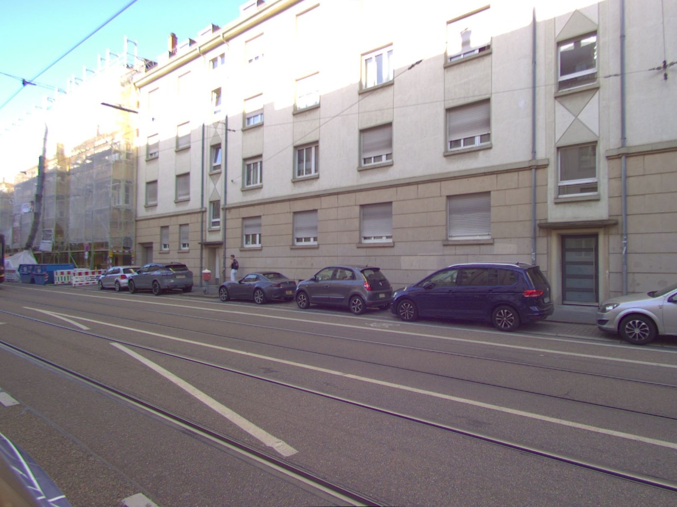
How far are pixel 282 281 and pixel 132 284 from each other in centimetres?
1089

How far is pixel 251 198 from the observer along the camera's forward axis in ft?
75.8

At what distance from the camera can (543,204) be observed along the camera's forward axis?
43.5 ft

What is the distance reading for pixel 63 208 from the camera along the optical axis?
41.4 meters

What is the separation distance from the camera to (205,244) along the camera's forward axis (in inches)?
989

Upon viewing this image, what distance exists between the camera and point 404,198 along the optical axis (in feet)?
54.7

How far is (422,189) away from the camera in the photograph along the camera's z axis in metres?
16.2

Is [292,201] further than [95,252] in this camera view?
No

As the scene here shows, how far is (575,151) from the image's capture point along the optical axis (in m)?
15.0

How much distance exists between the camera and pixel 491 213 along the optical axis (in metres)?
14.4

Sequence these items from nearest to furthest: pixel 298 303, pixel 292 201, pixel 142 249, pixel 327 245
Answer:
pixel 298 303 < pixel 327 245 < pixel 292 201 < pixel 142 249

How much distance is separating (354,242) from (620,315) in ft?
36.4

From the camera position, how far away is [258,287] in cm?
1657

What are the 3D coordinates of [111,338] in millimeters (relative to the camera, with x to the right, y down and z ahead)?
(-4561, 1663, 8746)

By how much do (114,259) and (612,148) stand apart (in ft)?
110

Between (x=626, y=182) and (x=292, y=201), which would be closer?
(x=626, y=182)

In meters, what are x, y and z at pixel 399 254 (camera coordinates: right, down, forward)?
(2.46, 0.05, 16.77)

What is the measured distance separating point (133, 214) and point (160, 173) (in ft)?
14.0

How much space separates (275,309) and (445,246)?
670 cm

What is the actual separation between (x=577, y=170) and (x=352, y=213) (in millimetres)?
9013

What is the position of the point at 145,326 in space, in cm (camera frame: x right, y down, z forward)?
(-460, 171, 1035)

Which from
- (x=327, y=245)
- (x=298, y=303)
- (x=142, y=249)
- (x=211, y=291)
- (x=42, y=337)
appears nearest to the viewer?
(x=42, y=337)

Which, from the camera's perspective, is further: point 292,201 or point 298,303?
point 292,201
